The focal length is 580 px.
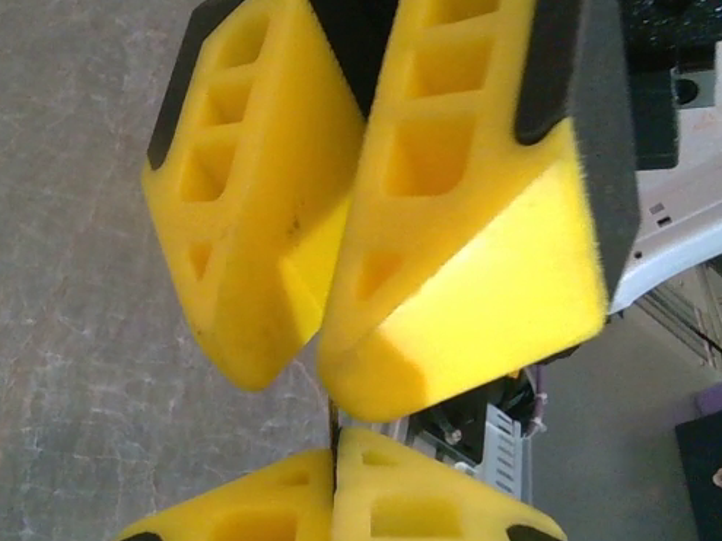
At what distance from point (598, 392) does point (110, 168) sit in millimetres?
549

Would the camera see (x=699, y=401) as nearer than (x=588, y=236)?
No

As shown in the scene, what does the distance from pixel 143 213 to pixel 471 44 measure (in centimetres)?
37.6

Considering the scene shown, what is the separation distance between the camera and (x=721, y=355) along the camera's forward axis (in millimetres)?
927

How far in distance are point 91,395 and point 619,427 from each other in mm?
545

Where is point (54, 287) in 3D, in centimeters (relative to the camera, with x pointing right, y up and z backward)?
(-18.6, -1.1, -33.7)

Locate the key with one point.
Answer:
(334,422)

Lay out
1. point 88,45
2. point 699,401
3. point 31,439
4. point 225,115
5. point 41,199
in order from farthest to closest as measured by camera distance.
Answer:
point 699,401
point 88,45
point 41,199
point 31,439
point 225,115

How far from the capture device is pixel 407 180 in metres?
0.07

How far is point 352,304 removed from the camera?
0.208ft

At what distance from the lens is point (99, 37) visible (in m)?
0.47

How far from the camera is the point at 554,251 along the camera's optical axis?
2.56 inches

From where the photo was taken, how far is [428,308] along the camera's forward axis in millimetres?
62

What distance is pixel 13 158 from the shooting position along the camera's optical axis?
363mm

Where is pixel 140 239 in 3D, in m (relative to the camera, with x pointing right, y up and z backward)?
(-0.154, 0.021, -0.391)

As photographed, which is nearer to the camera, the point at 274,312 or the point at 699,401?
the point at 274,312

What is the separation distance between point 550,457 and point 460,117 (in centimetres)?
53.8

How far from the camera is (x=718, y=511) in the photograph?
61.4cm
